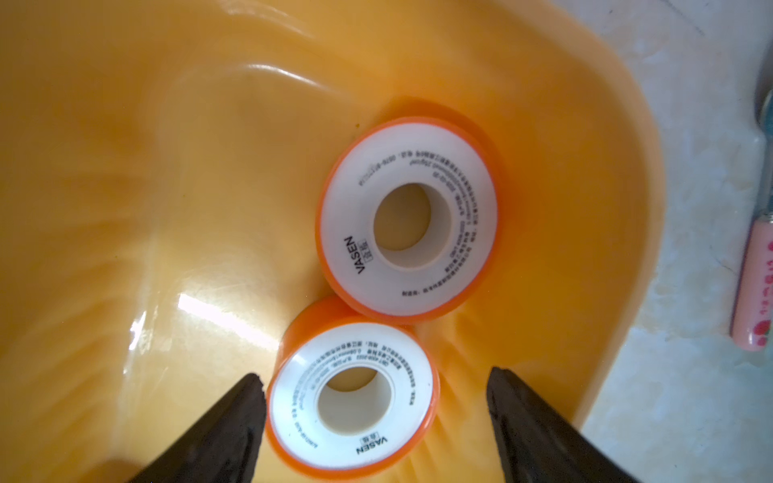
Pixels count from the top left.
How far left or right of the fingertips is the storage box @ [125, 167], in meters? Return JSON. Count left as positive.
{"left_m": 0.092}
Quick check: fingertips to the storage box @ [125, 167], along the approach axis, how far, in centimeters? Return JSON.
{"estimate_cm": 3.4}
